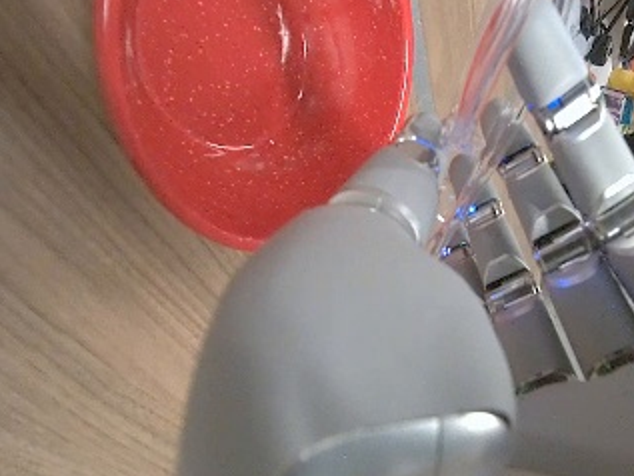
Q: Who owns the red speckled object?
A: I can't tell from the photo who owns it.
Q: From this vantage point, how far off is the bowl located at <255, 59>? I need it in cm.
A: 26.3 centimeters
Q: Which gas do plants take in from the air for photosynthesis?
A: Carbon dioxide
Q: Say the depth of pixel <173, 253>. I need it in cm.
A: 27.1 centimeters
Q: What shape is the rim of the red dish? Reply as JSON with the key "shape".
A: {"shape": "rounded"}
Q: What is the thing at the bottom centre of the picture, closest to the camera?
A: It is the grey thumb of a robot hand.
